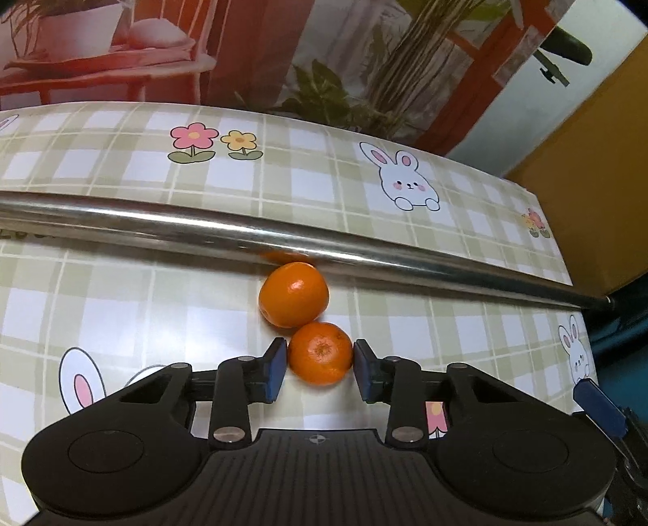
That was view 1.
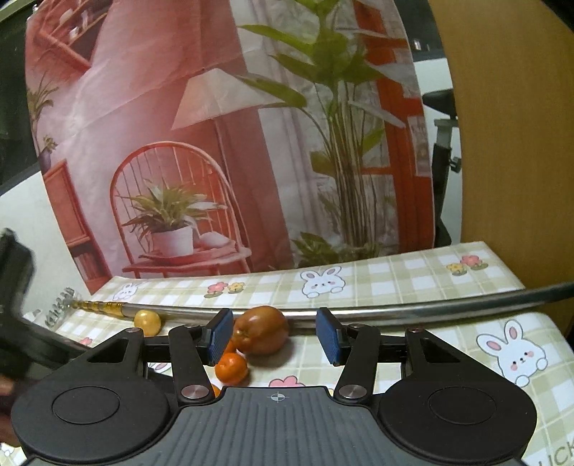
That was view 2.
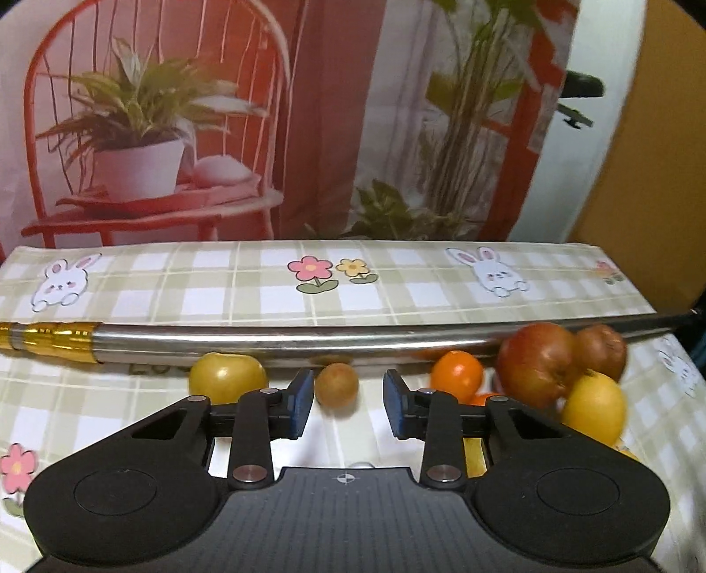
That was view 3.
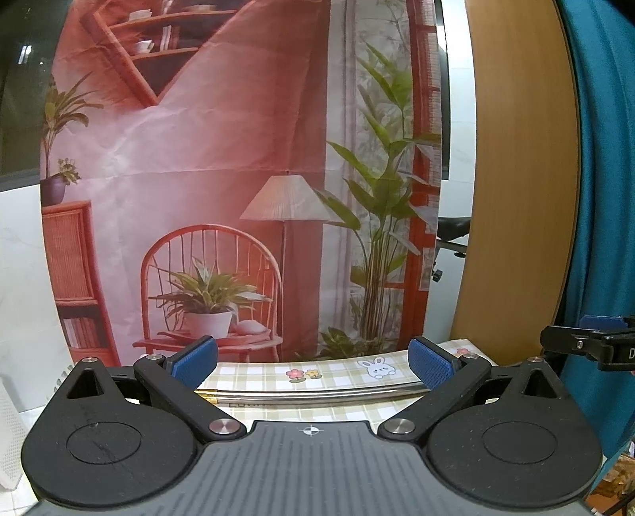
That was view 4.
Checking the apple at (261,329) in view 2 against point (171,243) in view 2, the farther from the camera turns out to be point (171,243) in view 2.
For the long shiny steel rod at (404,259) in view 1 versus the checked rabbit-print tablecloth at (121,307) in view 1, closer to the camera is the checked rabbit-print tablecloth.
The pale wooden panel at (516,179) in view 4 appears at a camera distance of 616 millimetres.
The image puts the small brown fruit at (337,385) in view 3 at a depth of 188 millimetres.
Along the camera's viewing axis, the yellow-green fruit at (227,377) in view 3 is 155 millimetres out.
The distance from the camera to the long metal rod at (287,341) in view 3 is 201 millimetres.
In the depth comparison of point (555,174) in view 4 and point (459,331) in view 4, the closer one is point (555,174) in view 4.
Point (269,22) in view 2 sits 452 millimetres from the camera.
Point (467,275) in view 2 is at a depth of 347 millimetres.
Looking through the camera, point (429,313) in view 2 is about 284 millimetres away.
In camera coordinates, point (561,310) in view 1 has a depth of 297 millimetres.
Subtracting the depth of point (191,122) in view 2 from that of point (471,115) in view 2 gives -253 millimetres.
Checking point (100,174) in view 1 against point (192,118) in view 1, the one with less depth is point (100,174) in view 1.
